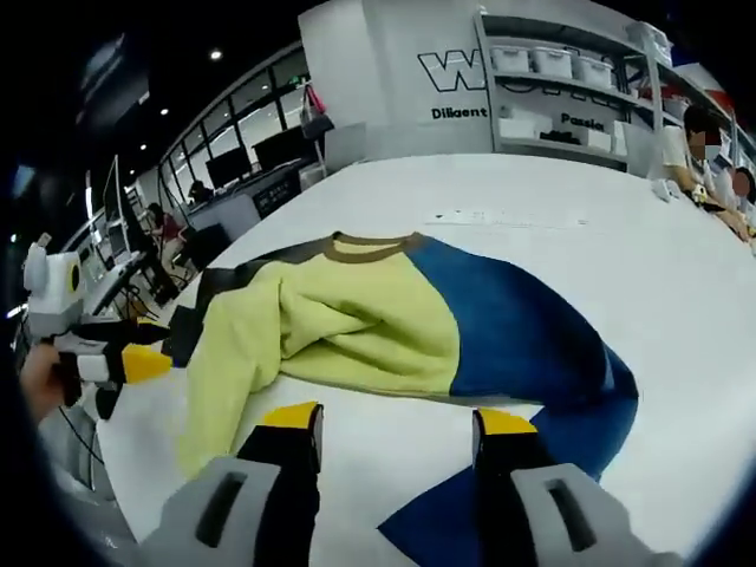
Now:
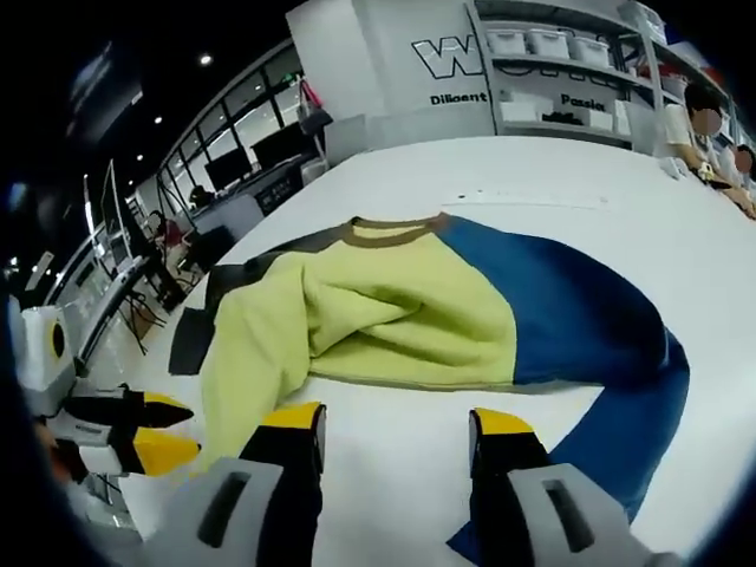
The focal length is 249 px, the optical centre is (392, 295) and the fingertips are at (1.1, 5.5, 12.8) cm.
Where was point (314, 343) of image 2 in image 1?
[285, 346]
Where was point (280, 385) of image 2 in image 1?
[253, 382]
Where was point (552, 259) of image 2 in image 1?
[508, 282]
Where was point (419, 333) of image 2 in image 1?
[376, 344]
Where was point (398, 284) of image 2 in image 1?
[364, 299]
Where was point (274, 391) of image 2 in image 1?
[248, 387]
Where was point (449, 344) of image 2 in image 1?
[400, 355]
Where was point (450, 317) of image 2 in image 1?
[404, 332]
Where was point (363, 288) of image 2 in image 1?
[331, 301]
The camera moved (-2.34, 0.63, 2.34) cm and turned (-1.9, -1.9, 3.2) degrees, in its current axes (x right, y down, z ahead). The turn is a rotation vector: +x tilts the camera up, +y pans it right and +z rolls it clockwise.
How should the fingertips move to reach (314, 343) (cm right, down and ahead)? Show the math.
Match in image 1: (285, 346)
Lens distortion: too large to triangulate
Estimated depth ≈ 17.7 cm
Right of the camera ≈ -5.8 cm
Down from the camera ≈ 3.6 cm
Offset = (right, down, depth) − fingertips = (-5.8, 3.6, 17.7) − (1.1, 5.5, 12.8) = (-6.9, -1.9, 4.9) cm
Between the fingers? no
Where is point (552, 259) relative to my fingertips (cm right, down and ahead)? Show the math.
Match in image 1: (508, 282)
Lens distortion: too large to triangulate
Estimated depth ≈ 18.2 cm
Right of the camera ≈ 13.8 cm
Down from the camera ≈ -3.1 cm
Offset = (right, down, depth) − fingertips = (13.8, -3.1, 18.2) − (1.1, 5.5, 12.8) = (12.7, -8.6, 5.4) cm
Between the fingers? no
